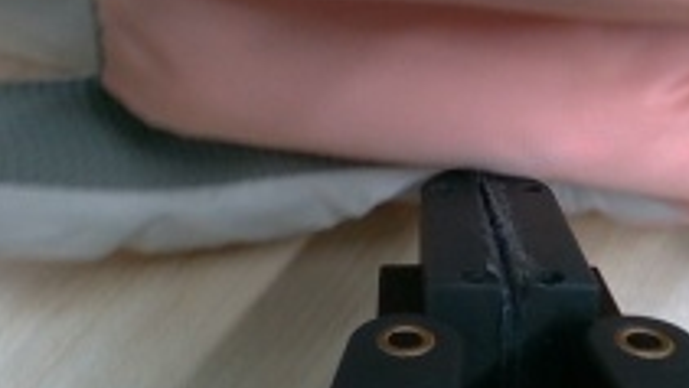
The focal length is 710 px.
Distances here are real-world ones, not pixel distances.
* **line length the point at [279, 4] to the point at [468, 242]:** 4.1 cm
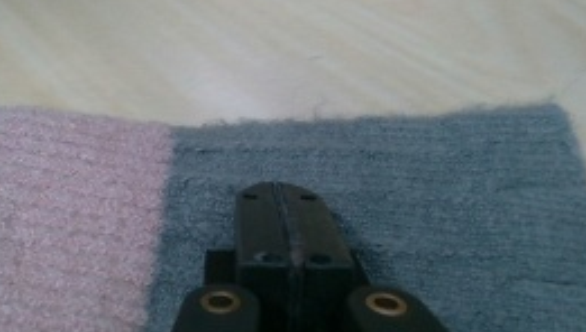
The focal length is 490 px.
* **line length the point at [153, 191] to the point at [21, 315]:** 3.8 cm
